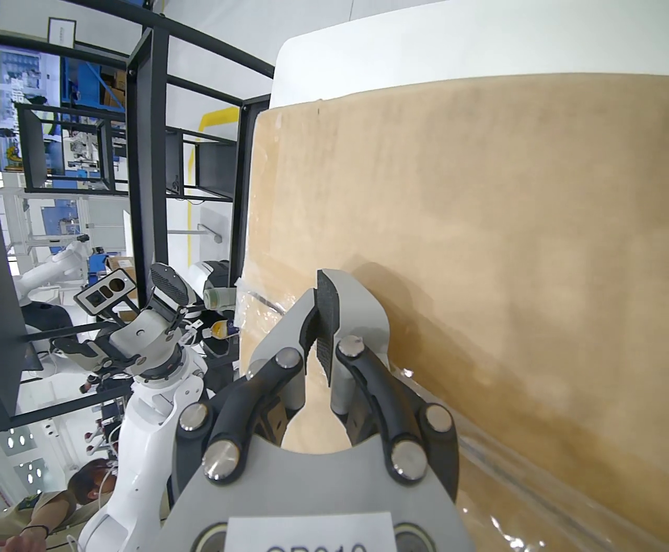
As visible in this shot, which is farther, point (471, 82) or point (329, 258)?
point (329, 258)

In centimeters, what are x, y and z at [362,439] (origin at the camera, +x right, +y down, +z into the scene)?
(1.2, 5.1, 7.6)

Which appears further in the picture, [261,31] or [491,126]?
[261,31]

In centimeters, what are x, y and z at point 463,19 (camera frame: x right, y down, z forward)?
(12.6, -22.7, 20.2)

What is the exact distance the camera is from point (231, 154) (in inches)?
51.62

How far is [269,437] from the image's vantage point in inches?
3.00

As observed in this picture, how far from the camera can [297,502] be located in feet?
0.17

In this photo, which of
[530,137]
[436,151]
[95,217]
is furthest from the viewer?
[95,217]

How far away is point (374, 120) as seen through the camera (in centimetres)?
10.3

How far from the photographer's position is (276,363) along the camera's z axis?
3.23 inches

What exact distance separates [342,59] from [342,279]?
1.121ft

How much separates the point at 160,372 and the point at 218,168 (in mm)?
1364

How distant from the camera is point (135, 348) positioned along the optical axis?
0.881 feet

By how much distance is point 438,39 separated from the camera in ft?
0.72

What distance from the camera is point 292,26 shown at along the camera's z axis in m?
1.13

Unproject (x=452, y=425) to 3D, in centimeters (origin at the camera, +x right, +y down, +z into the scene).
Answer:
(3.4, 4.0, 6.4)

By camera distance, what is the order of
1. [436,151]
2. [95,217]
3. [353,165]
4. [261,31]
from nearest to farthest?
[436,151] → [353,165] → [261,31] → [95,217]

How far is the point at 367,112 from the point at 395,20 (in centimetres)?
25.4

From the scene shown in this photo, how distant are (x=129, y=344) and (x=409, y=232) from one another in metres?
0.31

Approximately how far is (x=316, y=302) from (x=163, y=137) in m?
0.52

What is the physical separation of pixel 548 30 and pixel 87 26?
12.220ft

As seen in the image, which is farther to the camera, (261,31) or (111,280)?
(261,31)

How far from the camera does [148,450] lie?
1.183 feet
